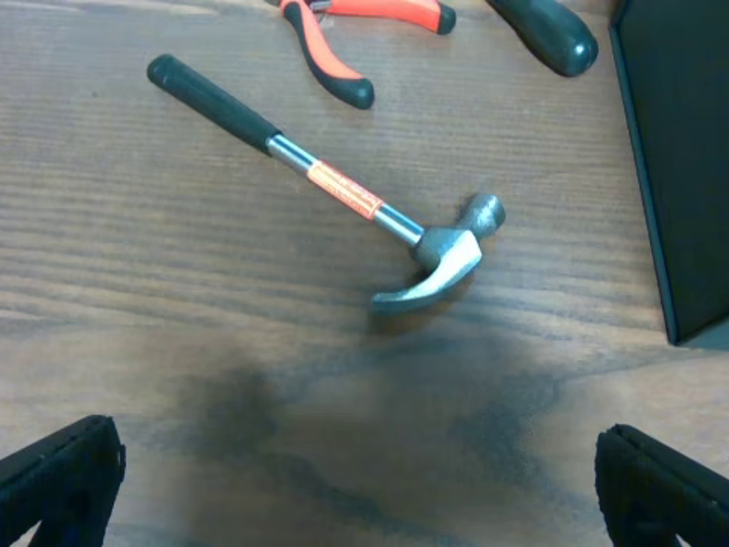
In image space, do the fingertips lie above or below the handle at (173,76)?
below
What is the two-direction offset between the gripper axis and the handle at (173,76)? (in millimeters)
89 left / 54 up
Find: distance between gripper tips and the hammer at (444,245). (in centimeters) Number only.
10.3
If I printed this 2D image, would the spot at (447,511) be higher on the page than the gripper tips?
no
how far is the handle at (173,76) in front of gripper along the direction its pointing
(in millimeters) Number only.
180
